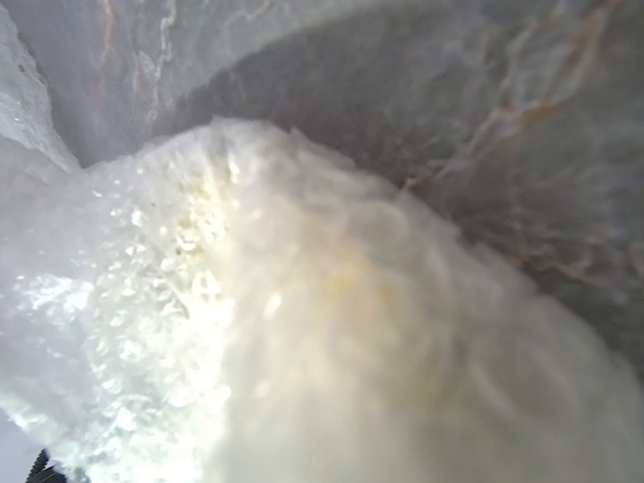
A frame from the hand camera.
Who's closer to the camera, the point at (440,59) or the bubble wrap at (130,301)? point at (440,59)
what's the real distance the bubble wrap at (130,301) to the point at (103,367)
Report lengths in inches. Number only. 0.7
Checking: how far is the point at (103,367) from my camera right now? Report lengths in inches. Number only. 3.6
